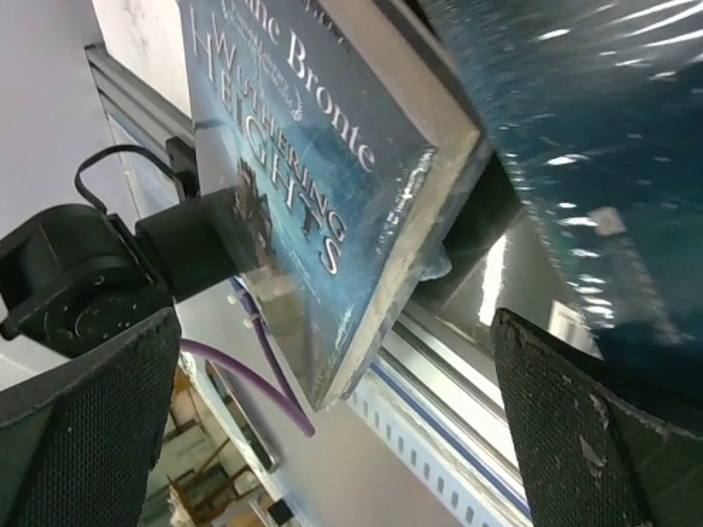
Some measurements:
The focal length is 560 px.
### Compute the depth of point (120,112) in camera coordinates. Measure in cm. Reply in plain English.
Maybe 55 centimeters.

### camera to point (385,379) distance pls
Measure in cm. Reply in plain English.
It's roughly 32 centimeters from the lens.

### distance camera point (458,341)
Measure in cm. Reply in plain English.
25 centimeters, roughly.

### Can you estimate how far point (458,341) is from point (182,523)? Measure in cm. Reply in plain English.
They're about 485 centimeters apart.

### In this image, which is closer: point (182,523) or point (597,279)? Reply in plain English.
Pretty sure it's point (597,279).

